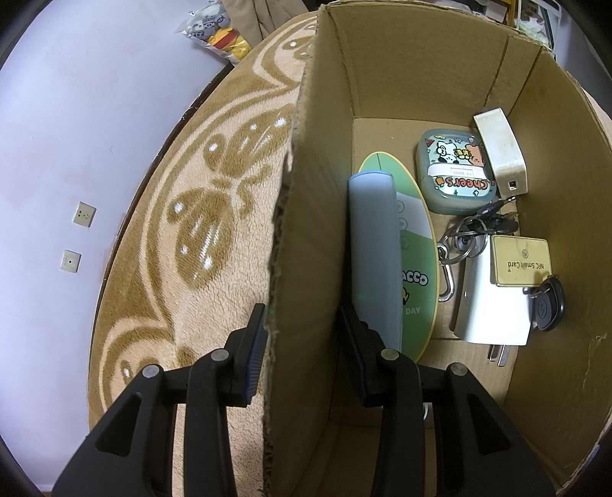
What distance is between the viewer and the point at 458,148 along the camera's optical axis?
0.383ft

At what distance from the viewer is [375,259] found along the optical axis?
0.117 meters

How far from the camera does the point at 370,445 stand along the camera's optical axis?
11.6 centimetres

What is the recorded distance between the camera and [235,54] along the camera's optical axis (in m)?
0.732

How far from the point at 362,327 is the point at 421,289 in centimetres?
5.7

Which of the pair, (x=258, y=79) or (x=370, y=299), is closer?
(x=370, y=299)

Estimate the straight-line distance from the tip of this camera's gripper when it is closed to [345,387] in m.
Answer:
0.062

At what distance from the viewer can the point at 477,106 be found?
11.6 centimetres

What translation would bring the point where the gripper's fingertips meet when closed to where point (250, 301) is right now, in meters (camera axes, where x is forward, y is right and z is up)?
(0.037, -0.037, -0.002)

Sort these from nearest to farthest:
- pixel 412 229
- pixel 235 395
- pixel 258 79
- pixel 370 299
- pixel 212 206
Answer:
pixel 235 395
pixel 370 299
pixel 412 229
pixel 212 206
pixel 258 79

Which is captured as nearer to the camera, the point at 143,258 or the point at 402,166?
the point at 402,166

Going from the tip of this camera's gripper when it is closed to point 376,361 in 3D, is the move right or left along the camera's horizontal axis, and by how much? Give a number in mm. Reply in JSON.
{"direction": "right", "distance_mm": 27}

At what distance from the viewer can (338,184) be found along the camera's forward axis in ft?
0.354

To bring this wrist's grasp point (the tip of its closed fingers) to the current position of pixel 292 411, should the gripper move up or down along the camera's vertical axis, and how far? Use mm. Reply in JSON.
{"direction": "down", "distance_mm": 18}

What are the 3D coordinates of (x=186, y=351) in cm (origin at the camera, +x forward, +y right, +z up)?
(17.6, -10.1, -8.9)

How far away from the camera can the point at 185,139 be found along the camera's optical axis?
258mm

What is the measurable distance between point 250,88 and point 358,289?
0.914 feet

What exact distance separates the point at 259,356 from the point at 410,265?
100 millimetres

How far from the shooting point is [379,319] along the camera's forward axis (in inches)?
4.31

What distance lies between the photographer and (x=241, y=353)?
0.079m

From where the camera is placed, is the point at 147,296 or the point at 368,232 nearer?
the point at 368,232

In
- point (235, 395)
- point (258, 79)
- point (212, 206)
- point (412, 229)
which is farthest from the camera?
point (258, 79)

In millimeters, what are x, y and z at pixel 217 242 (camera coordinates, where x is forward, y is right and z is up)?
(193, -72, 7)

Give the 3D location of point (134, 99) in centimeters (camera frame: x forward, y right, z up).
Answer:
(60.7, -66.3, 59.3)

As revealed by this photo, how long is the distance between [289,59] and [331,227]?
0.288 m

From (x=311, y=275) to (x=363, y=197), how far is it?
69mm

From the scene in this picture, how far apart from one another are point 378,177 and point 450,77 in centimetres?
9.6
